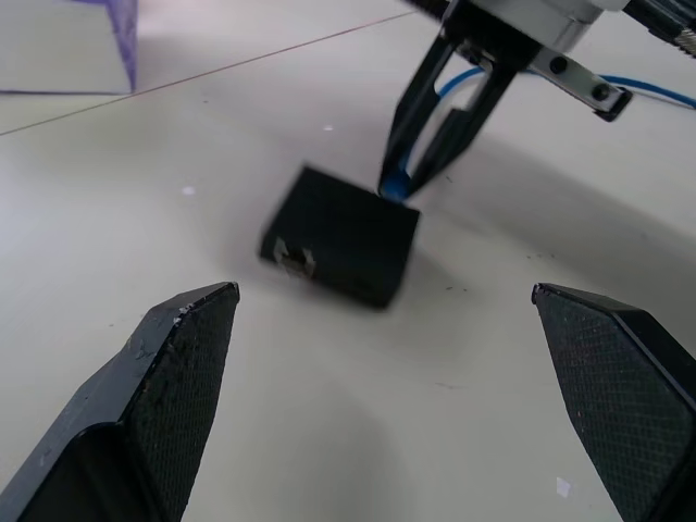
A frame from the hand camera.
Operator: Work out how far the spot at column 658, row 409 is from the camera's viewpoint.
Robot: 2.4 inches.
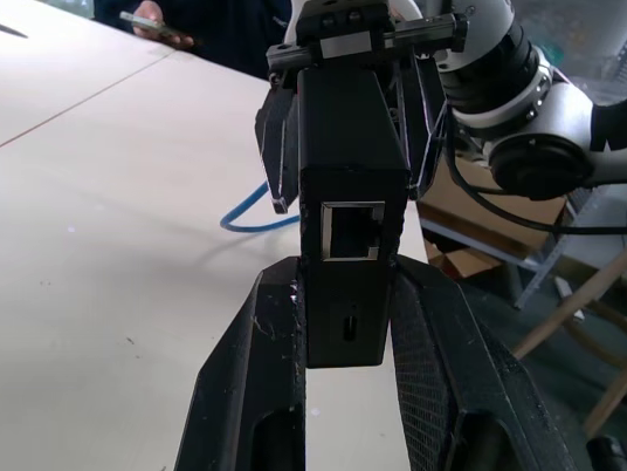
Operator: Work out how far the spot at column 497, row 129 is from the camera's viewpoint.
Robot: 11.7 inches.
